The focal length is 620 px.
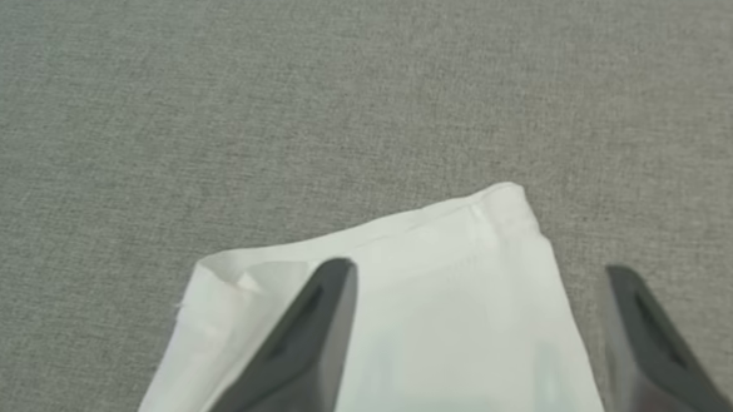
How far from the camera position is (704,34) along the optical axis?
0.719ft

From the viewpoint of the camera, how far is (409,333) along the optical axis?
0.18m

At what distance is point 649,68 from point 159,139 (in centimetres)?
18.2

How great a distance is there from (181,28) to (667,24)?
196 millimetres

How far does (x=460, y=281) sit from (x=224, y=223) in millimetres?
83

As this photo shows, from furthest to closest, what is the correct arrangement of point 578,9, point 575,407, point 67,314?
point 578,9 > point 67,314 > point 575,407

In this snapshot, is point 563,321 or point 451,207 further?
point 451,207

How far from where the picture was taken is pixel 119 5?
288 millimetres

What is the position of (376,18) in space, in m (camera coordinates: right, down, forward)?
(0.005, -0.076, 0.255)

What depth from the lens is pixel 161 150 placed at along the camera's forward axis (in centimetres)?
23.9

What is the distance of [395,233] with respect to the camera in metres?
0.20

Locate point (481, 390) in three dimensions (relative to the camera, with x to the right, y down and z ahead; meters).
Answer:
(0.033, 0.053, 0.171)

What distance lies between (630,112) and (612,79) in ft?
0.05

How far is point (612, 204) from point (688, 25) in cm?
8.9

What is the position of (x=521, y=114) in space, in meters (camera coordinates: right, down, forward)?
(0.055, -0.033, 0.215)

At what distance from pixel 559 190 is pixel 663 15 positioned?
9.3cm

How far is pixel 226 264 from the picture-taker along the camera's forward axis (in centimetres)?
19.5

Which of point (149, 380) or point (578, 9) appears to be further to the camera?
point (578, 9)

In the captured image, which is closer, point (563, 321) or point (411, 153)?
point (563, 321)

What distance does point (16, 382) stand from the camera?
0.21 m

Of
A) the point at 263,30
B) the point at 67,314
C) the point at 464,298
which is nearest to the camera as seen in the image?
the point at 464,298

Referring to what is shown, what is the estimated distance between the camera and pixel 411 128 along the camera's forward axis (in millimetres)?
222

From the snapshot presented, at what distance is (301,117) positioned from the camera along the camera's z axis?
234 mm
